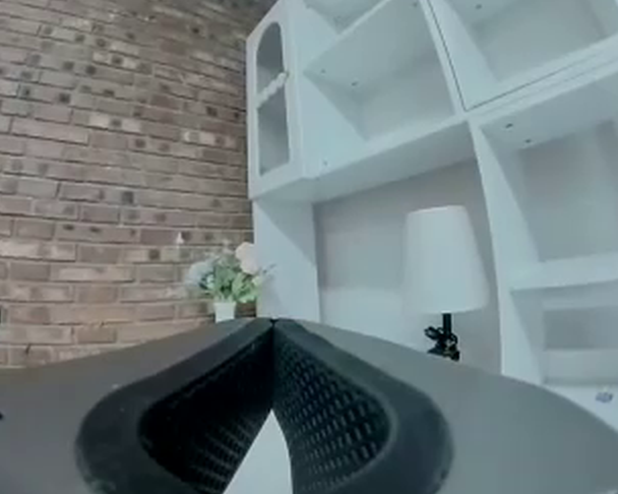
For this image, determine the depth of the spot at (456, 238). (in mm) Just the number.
504

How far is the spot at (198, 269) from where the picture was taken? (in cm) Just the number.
78.5

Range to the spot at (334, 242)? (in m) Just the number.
1.143

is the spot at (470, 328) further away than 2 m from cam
No.

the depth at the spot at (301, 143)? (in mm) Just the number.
748

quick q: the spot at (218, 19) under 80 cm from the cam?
No.

